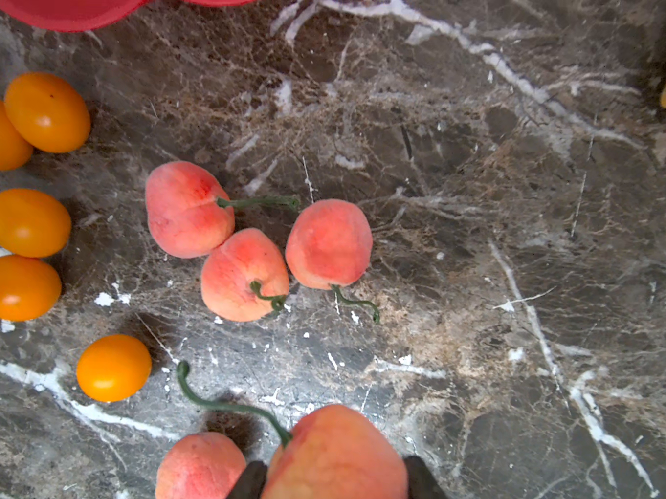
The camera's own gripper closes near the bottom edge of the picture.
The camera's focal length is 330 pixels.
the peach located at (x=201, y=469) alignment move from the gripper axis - 69 mm left; 64 mm down
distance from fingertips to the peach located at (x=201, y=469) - 106 mm
